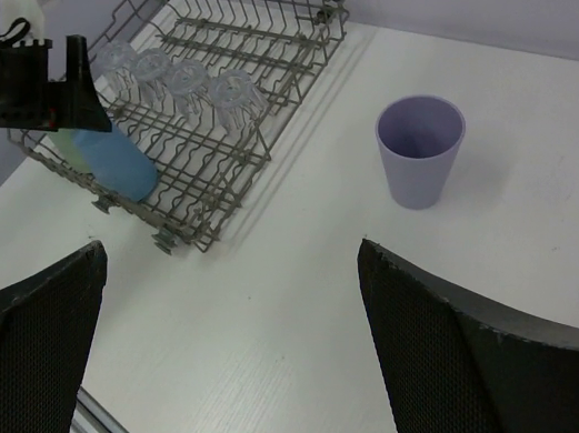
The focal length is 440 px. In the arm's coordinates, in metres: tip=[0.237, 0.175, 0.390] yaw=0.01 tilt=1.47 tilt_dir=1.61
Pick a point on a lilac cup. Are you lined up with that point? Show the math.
Lilac cup: pixel (419, 129)
Where the gripper would land, going straight down: (343, 406)
Offset right in the image ≈ 0.135 m
Offset up in the image ≈ 0.275 m
Image right, in the arm's axes = (cos(yaw), sin(yaw)) = (cos(0.01), sin(0.01)) = (1.000, 0.010)
Image up, in the arm's axes = (-sin(yaw), cos(yaw)) = (-0.010, 1.000)
Move = offset right * image right + offset up * image up = 0.135 * (1.000, 0.010) + 0.275 * (-0.010, 1.000) = (0.132, 0.276) m
Target = tip + move = (0.237, 0.175) + (0.132, 0.276) = (0.369, 0.451) m
Length of the move = sqrt(0.132^2 + 0.276^2) = 0.306 m
Lined up (within 0.02 m)? 0.306 >= 0.02, so no
